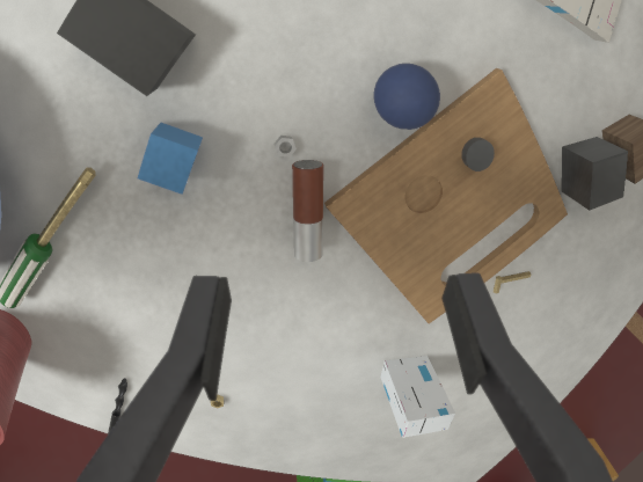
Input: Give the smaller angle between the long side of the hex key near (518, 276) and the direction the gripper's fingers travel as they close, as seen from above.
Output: ~3 degrees.
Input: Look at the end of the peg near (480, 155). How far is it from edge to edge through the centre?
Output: ~24 millimeters.
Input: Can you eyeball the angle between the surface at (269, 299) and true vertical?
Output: ~90 degrees.
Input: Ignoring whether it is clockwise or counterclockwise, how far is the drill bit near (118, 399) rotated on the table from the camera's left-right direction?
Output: ~65 degrees.
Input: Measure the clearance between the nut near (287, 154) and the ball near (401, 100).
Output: ~58 millimeters.
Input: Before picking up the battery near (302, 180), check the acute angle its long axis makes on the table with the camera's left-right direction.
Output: ~89 degrees.
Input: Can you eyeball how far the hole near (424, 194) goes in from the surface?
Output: ~4 millimeters.
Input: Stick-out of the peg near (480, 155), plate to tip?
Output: ~7 millimeters.
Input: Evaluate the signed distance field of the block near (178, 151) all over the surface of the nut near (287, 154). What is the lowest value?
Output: ~48 millimeters.
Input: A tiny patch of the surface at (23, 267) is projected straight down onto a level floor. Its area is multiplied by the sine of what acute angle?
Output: ~83 degrees.
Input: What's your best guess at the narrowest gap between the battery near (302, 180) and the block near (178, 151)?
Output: ~62 millimeters.
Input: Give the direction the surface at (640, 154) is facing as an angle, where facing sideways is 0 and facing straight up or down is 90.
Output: ~89 degrees.
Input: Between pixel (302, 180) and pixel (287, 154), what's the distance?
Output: ~21 millimeters.
